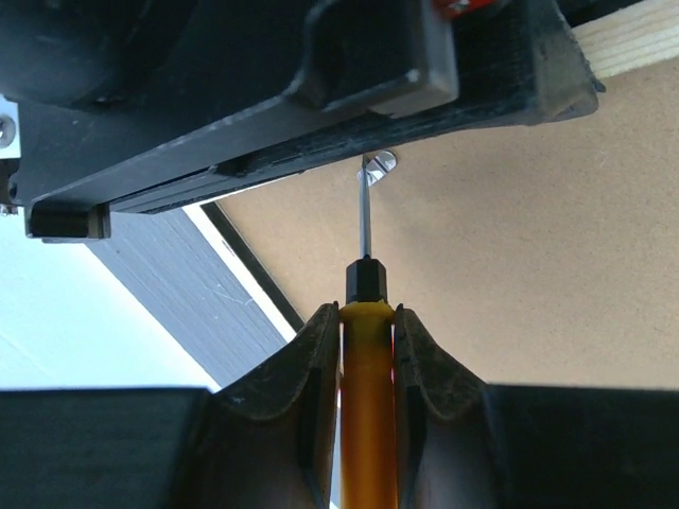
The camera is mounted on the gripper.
- ok so pixel (544, 41) and pixel (332, 192), which one is further away from the camera in this shot
- Pixel (332, 192)
- Would pixel (256, 243) be farther from the viewpoint than pixel (92, 292)?
- No
- I'd like to know the distance between pixel (497, 401) and pixel (215, 365). Give it in mm.
- Approx. 446 mm
